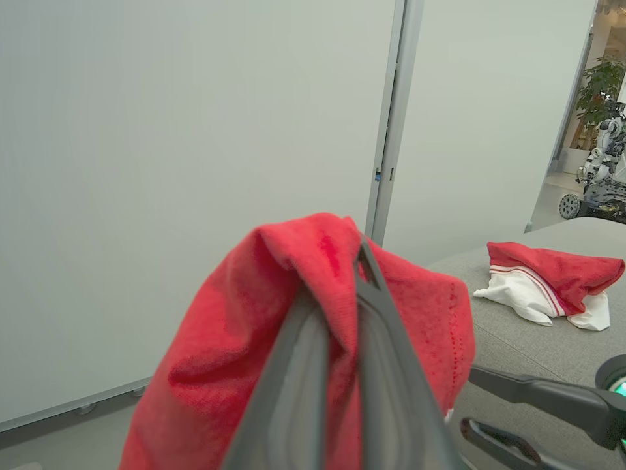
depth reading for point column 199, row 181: 58 cm
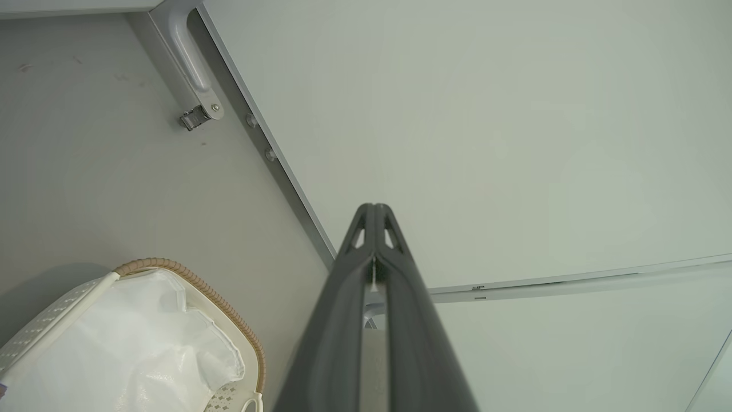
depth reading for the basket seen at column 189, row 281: 37 cm
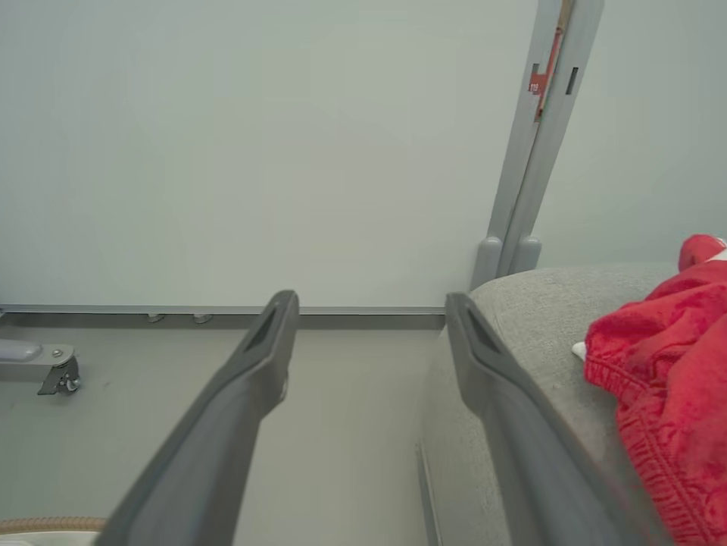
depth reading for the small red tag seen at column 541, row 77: 50 cm
